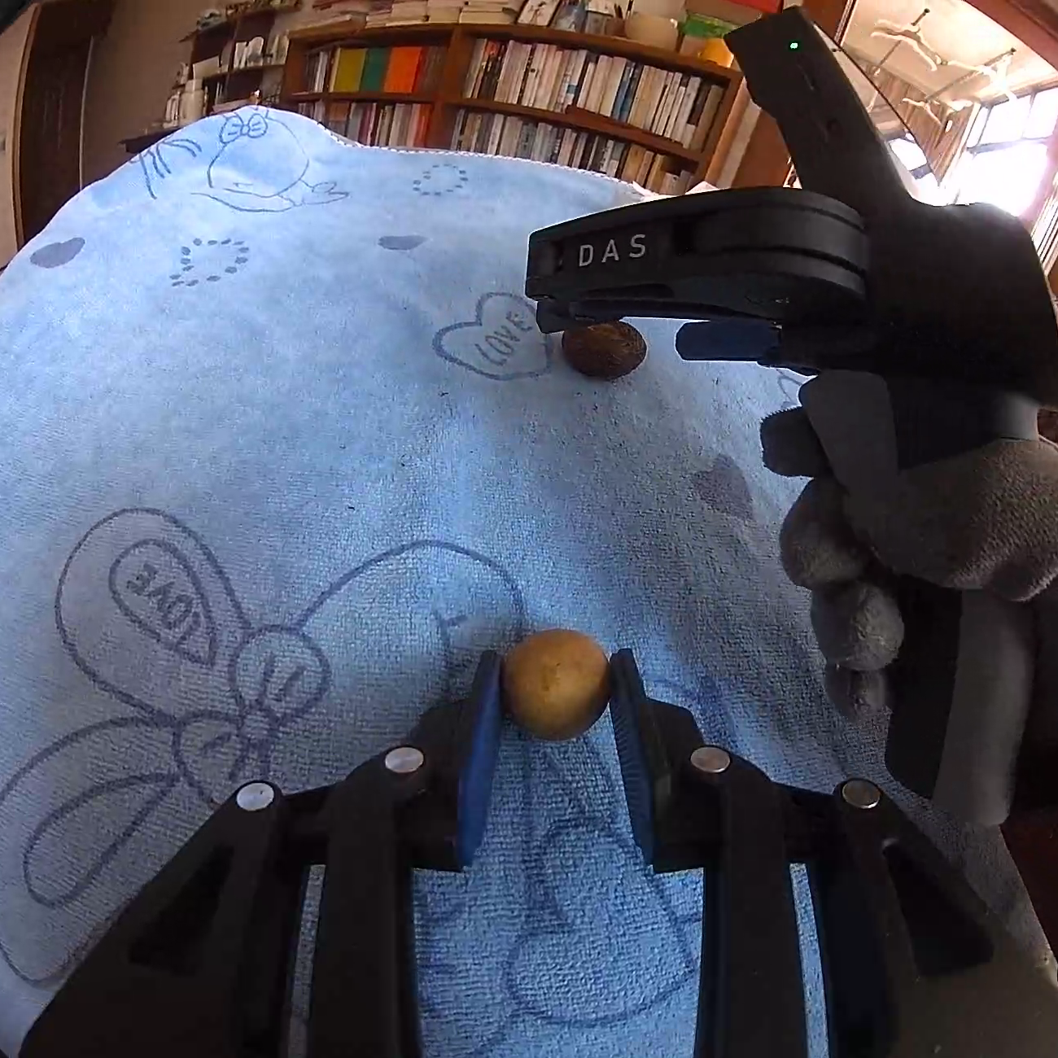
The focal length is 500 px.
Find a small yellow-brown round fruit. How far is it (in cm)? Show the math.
Location: (554, 674)
Opposite edges: (555, 630), (555, 740)
Size in pixels = 740 - 630 = 110 px
Physical size ≈ 2.6 cm
Distance = focal length · physical size / size in pixels = 500 · 2.6 / 110 = 11.8 cm
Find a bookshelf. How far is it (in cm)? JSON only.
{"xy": [464, 111], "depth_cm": 107.6}
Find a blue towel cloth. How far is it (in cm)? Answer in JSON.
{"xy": [256, 449], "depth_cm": 14.8}
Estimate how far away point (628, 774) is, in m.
0.090
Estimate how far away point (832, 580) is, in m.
0.101
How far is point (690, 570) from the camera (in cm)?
16.6
